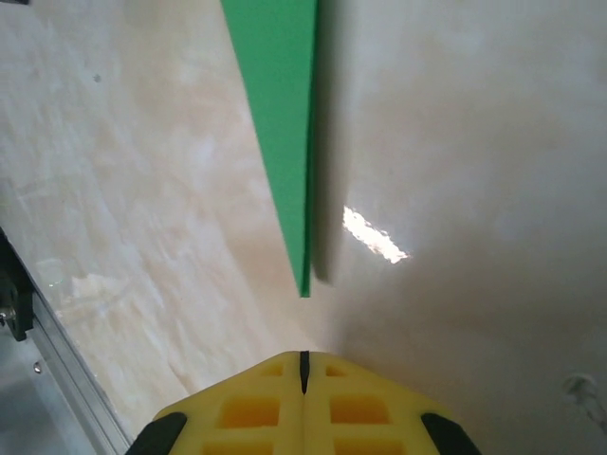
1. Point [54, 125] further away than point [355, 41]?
yes
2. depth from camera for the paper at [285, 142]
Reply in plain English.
The paper at [285, 142] appears at a camera distance of 90 millimetres.
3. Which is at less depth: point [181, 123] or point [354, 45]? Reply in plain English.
Between point [181, 123] and point [354, 45], the one more in the foreground is point [354, 45].
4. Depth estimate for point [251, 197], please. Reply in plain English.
Point [251, 197] appears at a camera distance of 107 millimetres.
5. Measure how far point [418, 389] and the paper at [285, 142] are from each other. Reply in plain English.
The paper at [285, 142] lies at a distance from point [418, 389] of about 66 millimetres.
